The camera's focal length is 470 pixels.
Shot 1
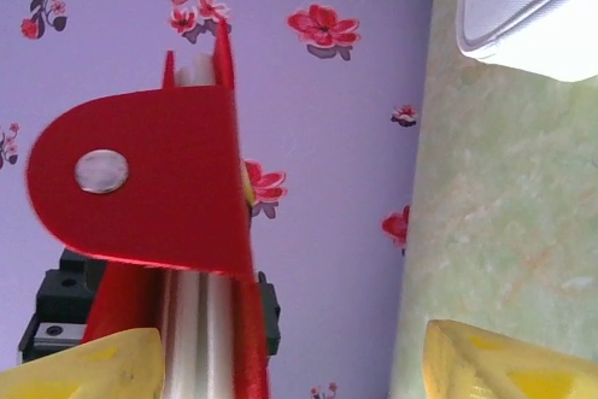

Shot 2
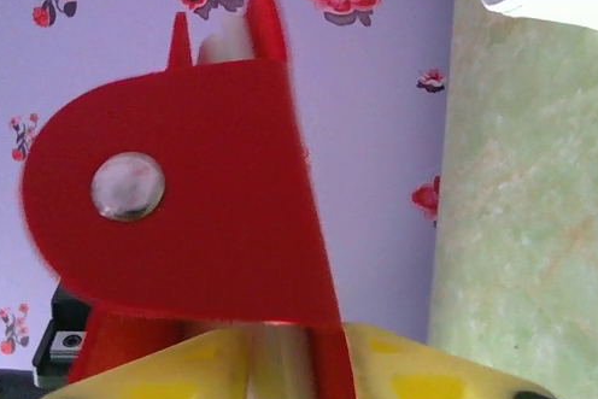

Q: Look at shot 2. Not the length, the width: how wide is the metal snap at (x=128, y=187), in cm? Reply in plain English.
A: It's about 1.0 cm across.
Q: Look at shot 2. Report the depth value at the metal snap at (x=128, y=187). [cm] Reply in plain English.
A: That's 6.8 cm.
